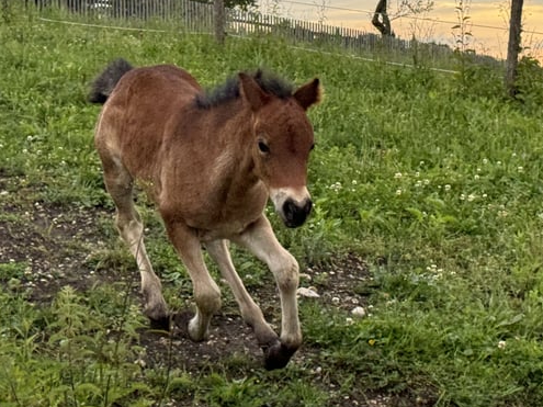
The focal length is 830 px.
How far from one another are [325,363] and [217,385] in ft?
2.46

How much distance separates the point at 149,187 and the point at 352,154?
4.37m

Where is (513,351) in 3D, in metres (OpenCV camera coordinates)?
(1.46, 0.89, 5.07)

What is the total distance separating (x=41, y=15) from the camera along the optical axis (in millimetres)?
16764

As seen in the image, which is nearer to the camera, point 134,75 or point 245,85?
point 245,85

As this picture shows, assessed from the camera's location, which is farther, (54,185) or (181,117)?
(54,185)

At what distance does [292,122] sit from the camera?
4187mm

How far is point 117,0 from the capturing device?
18715mm

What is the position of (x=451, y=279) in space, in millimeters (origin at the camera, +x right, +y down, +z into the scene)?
(1343, 563, 6262)

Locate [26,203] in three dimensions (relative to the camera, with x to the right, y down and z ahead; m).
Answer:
(-2.15, 0.00, 7.29)

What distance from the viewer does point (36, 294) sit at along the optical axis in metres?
5.62

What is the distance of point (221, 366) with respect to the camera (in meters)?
4.88

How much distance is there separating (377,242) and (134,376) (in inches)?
113

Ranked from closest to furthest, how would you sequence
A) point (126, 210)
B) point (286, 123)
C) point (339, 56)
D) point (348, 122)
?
1. point (286, 123)
2. point (126, 210)
3. point (348, 122)
4. point (339, 56)

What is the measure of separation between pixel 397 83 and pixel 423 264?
6267 millimetres

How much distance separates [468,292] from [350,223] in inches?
58.9

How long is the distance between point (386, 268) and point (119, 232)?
2.07m

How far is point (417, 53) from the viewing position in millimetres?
13336

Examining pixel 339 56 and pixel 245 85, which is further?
pixel 339 56

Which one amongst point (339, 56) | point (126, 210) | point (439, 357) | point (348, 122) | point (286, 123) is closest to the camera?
point (286, 123)

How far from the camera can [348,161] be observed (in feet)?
28.6

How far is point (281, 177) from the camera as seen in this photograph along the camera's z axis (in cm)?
409

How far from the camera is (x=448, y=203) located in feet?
25.2
